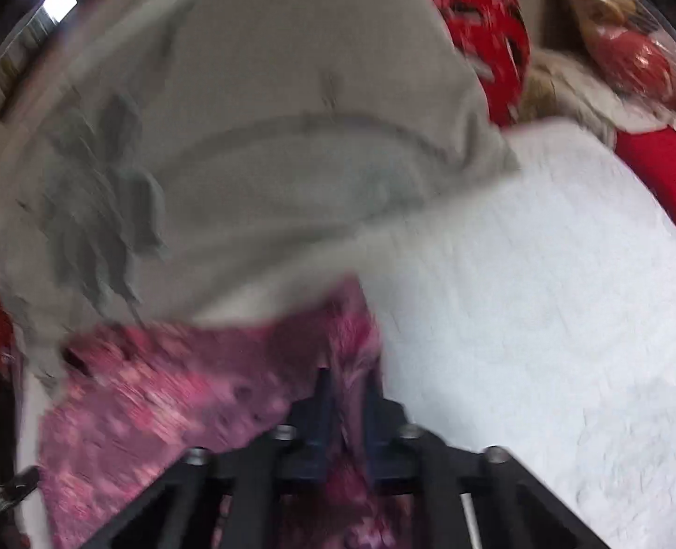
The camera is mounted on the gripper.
shallower of the grey flowered pillow located at (267,136) and pixel (329,190)	the grey flowered pillow located at (267,136)
closest to lens, pixel (129,257) or the purple floral cloth located at (158,403)	the purple floral cloth located at (158,403)
camera range to pixel (297,64)	4.5 inches
pixel (396,85)-pixel (384,227) closer to camera	pixel (396,85)
pixel (221,405) z-depth	5.1 inches
